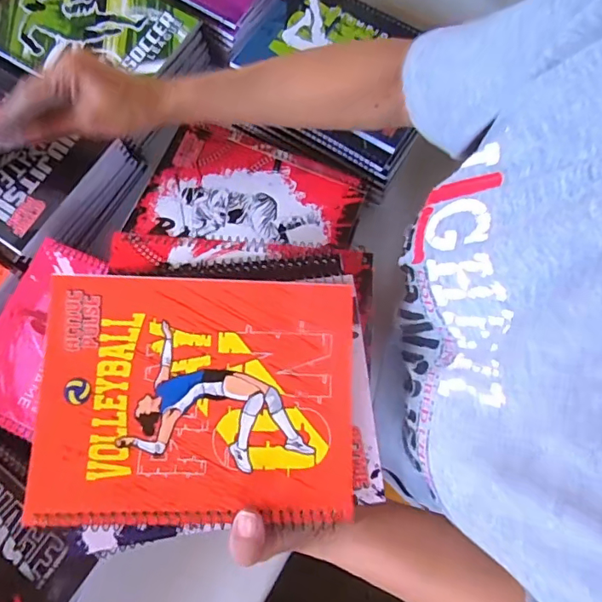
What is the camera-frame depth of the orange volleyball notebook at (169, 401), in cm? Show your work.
Edge pixels: (38, 401), (352, 401)
Real size across the view ~ 20.5 cm
Size in pixels = 352 - 38 = 314 px
Focal length ~ 490 px
Depth = focal length * real size / size in pixels = 490 * 20.5 / 314 = 32.0 cm
